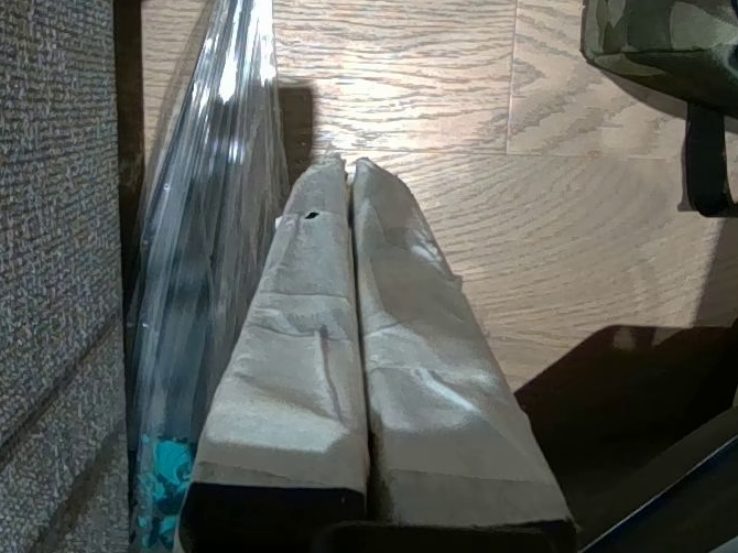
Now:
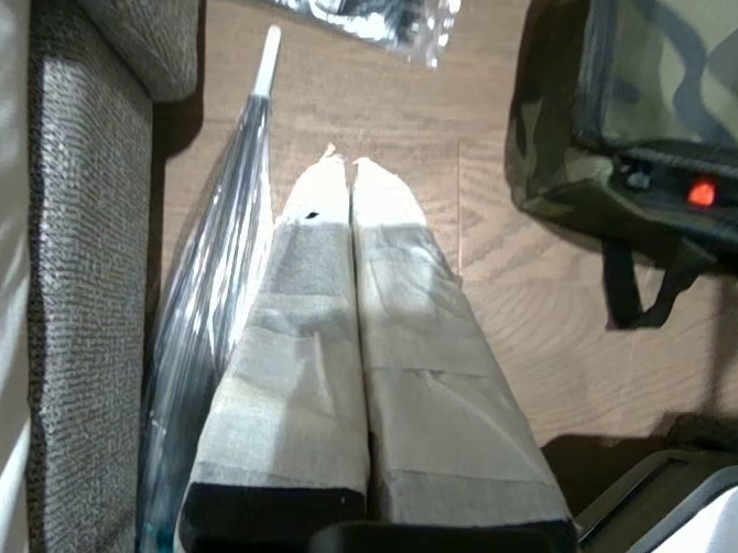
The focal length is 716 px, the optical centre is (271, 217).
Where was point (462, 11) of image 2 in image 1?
out of view
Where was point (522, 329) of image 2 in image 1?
[578, 210]
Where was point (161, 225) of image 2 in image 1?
[140, 87]
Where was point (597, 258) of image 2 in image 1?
[680, 124]
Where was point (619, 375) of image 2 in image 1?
[687, 261]
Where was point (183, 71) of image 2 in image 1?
out of view
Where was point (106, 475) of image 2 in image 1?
[77, 448]
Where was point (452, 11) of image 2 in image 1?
out of view
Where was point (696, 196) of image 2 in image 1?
out of view
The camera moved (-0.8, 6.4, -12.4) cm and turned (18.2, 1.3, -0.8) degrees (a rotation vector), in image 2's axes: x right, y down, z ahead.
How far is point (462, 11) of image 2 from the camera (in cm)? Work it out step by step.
Match in image 1: out of view, so can't triangulate
Depth by eye ≈ 67.4 cm
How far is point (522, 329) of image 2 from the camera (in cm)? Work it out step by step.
Match in image 1: (578, 210)
Lens distortion: small
Without the rotation = (578, 210) rotated by (-18.2, -1.3, 0.8) degrees = (572, 448)
Shift in y = 448 - 329 = 119 px
Pixels from centre = 448 - 217 = 231 px
Depth = (focal length * move down - pixels from centre * move ahead) / shift = (716 * 6.4 - 231 * (-12.4)) / 119 = (4582.4 - (-2864.4)) / 119 = 7446.8 / 119 = 62.6 cm
